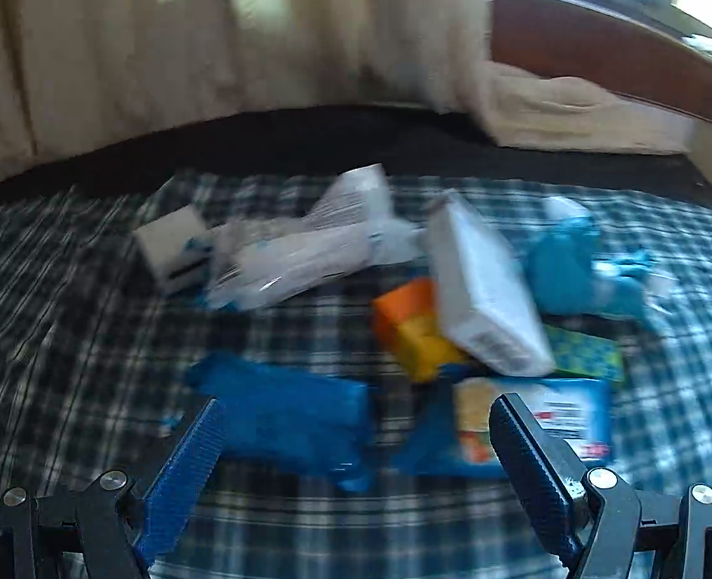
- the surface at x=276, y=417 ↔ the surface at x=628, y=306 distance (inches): 8.4
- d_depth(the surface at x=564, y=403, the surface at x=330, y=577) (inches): 1.2
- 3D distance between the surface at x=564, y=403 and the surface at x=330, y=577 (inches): 5.2
